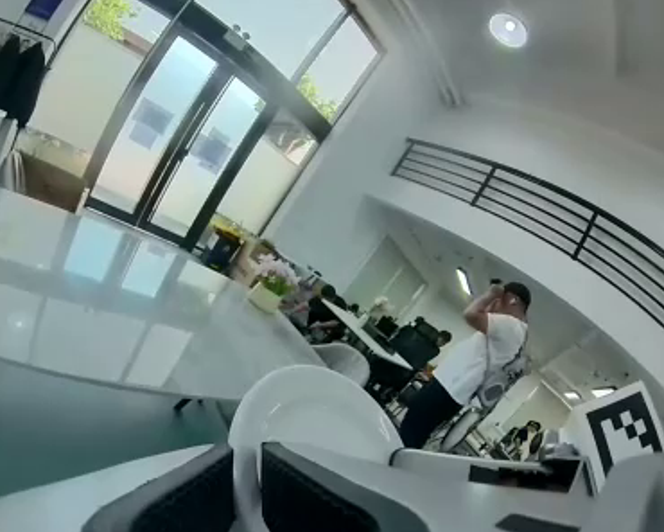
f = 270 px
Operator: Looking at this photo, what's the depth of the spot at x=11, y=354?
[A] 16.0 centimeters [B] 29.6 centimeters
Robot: A
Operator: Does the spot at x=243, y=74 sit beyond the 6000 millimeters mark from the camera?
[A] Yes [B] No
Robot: B
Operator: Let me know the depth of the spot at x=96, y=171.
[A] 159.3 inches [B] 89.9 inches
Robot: B
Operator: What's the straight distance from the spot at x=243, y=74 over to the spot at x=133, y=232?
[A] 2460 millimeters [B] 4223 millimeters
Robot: A
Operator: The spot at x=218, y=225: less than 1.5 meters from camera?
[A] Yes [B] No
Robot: B
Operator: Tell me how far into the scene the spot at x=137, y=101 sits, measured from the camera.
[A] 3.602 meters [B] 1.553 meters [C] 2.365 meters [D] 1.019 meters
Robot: C
